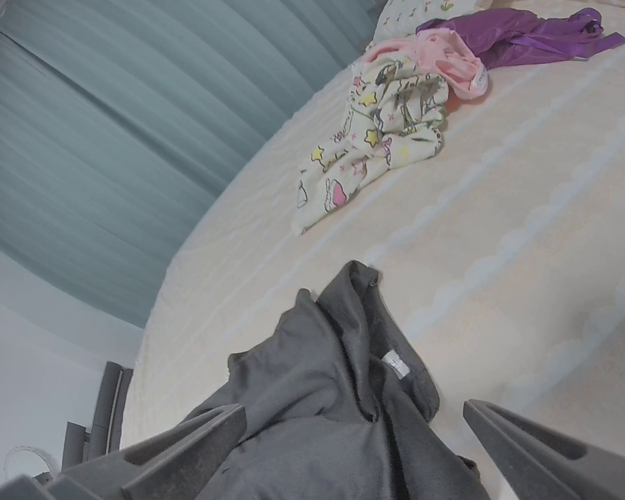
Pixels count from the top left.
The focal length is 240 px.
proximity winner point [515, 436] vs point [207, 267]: Point [515, 436].
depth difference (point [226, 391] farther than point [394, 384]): 3.9 inches.
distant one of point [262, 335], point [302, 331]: Point [262, 335].
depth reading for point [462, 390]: 4.1 inches.
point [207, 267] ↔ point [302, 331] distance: 20.4 inches.
